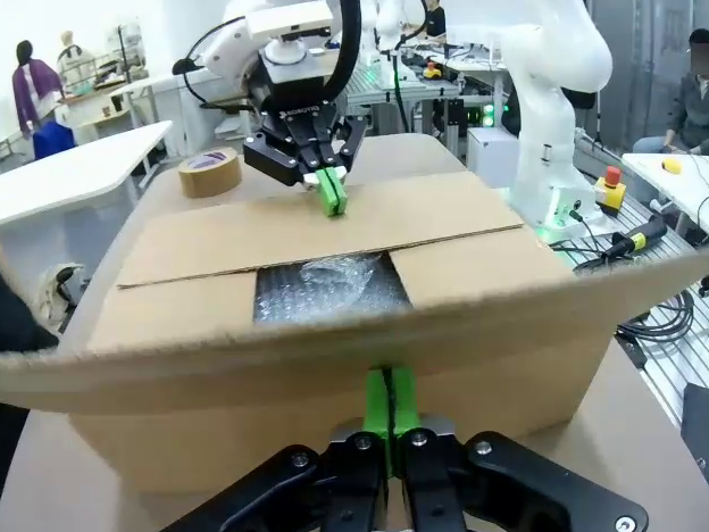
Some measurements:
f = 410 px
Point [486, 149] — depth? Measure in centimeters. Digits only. 197.8
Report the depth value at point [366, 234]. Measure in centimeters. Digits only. 32.8
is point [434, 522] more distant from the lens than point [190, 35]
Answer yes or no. No.
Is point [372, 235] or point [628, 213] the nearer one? point [372, 235]
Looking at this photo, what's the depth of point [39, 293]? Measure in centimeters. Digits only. 110.7
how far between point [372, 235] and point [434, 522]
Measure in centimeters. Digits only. 26.2
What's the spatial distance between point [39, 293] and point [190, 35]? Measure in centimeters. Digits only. 311.8
